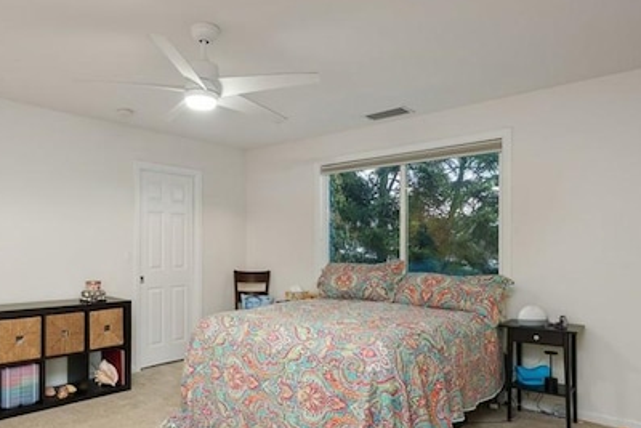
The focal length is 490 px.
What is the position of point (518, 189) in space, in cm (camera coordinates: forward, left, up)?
(425, -156, 18)

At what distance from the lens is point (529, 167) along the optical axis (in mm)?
4215

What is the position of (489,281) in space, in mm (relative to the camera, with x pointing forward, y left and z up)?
(3996, -1278, -537)

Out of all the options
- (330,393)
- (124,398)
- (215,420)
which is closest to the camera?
(330,393)

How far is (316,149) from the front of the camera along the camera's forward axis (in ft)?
18.0

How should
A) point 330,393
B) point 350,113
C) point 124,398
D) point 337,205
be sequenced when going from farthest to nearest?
point 337,205, point 350,113, point 124,398, point 330,393

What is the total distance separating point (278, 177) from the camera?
19.0 feet

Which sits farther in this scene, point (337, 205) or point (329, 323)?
point (337, 205)

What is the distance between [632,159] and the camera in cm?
381

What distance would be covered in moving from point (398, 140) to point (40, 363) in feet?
12.3

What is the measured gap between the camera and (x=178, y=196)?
5234 mm

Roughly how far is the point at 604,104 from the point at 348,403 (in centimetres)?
292

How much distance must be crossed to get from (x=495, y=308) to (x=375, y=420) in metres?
1.70

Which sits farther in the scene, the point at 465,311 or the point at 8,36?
the point at 465,311

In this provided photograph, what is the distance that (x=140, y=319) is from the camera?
4.73 m

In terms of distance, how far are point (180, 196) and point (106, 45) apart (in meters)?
2.53

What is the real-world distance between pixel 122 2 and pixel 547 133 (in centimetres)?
326

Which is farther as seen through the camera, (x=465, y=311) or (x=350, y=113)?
(x=350, y=113)

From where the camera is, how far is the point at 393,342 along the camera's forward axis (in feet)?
8.63

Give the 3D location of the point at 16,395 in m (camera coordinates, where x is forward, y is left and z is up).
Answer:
(3.30, 2.30, -1.37)

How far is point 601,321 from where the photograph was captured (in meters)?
3.83

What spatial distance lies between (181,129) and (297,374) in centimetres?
315

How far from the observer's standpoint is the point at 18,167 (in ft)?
12.5
